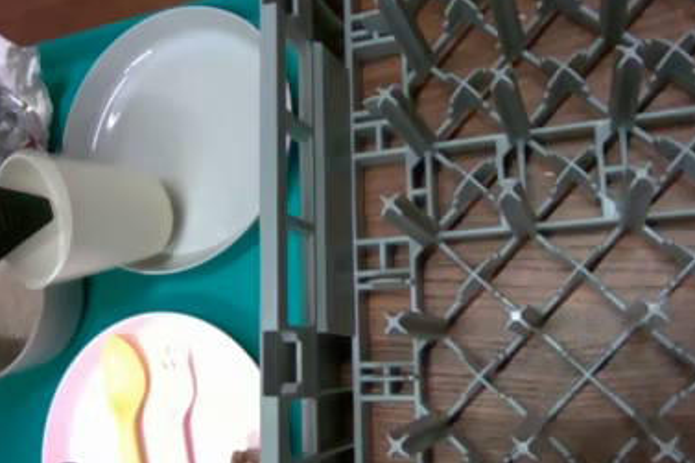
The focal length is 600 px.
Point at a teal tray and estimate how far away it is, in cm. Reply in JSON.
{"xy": [214, 292], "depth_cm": 39.7}
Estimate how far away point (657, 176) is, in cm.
30.8
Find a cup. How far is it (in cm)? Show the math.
Position in the image: (107, 229)
Endpoints: (80, 161), (94, 271)
Size in the image = √((94 − 80)² + (271 − 161)²) = 111 px
True size ≈ 6.5 cm
Depth = focal length × true size / size in the image = 600 × 6.5 / 111 = 35.1 cm
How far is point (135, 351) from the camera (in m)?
0.404
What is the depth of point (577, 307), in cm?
31.6
